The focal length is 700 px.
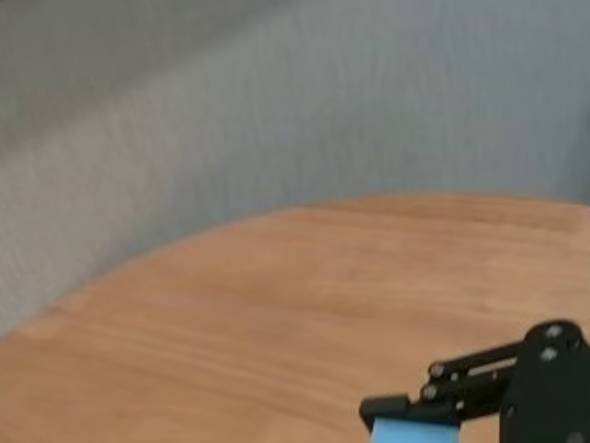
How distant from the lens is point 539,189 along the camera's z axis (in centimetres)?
106.4

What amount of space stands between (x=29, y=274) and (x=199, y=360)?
16.8 centimetres

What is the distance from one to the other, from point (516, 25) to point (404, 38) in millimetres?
219

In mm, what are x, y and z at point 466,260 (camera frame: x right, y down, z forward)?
(110, 26, 460)

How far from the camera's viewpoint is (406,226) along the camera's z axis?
50.6 centimetres

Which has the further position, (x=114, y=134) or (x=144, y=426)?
(x=114, y=134)

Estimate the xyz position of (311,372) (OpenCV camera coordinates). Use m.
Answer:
(0.010, 0.088, 0.402)

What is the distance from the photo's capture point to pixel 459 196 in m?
0.524

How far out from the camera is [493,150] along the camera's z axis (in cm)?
94.1

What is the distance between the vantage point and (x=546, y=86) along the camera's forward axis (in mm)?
992

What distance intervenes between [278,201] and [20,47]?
11.31 inches

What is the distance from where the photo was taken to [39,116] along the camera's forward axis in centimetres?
49.2

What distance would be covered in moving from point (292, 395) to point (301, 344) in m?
0.043

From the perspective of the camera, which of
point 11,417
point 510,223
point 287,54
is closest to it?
point 11,417

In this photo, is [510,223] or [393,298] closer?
[393,298]

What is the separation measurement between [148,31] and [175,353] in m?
0.250

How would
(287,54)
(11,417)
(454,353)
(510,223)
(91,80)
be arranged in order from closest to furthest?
(454,353), (11,417), (510,223), (91,80), (287,54)

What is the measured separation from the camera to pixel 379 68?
2.425ft

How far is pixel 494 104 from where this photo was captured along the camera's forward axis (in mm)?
913

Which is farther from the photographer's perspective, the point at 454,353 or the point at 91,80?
the point at 91,80

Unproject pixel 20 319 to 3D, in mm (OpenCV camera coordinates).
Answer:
(-210, 74, 513)

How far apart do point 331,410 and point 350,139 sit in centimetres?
40.9

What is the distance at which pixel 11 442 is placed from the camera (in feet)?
1.331
